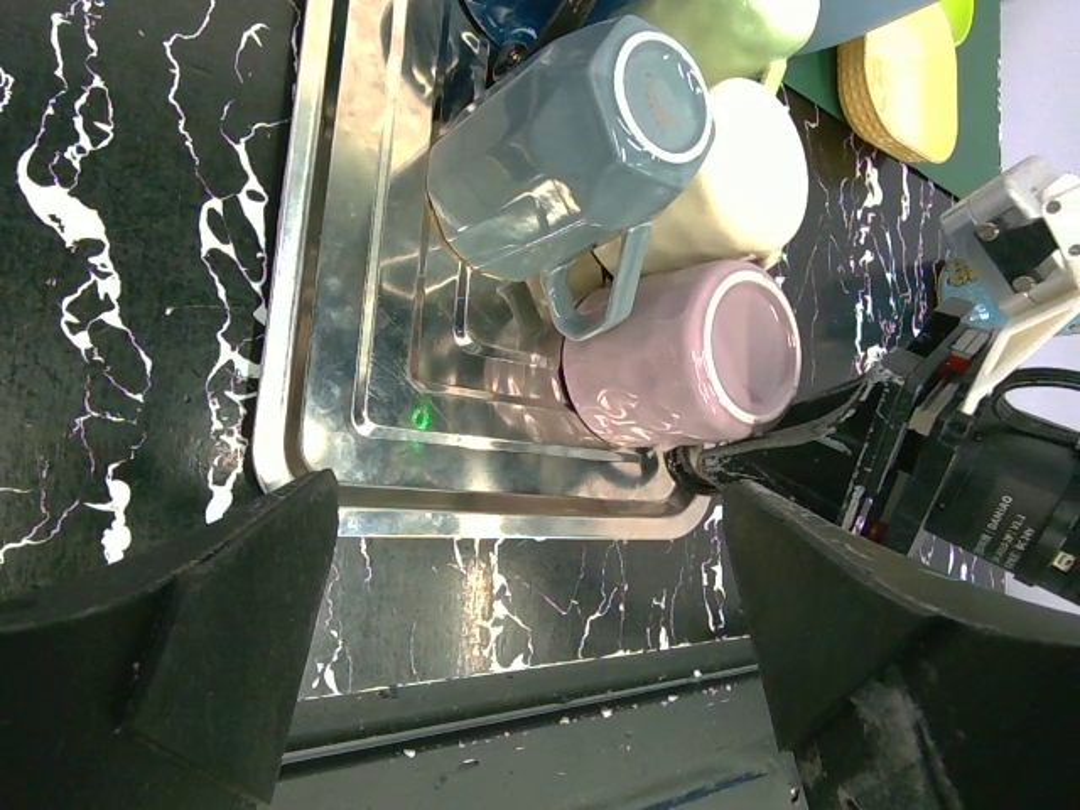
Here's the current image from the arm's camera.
Prompt: For the cream mug at column 743, row 188, the stationary target, which direction must the grey-blue mug at column 557, row 152 be moved horizontally in the image? Return JSON.
Response: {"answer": "right"}

Prompt: Would you say the pink mug at column 684, row 361 is wider than 50 millimeters? Return JSON.
Response: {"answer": true}

Prompt: Picture-wise, does getting the grey-blue mug at column 557, row 152 to the pink mug at column 684, row 361 require moving it down or up? Return JSON.
Response: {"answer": "down"}

Prompt: Assuming the cream mug at column 743, row 188 stays put, should the pink mug at column 684, row 361 be carried down or up in the picture to reach it? Return JSON.
Response: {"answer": "up"}

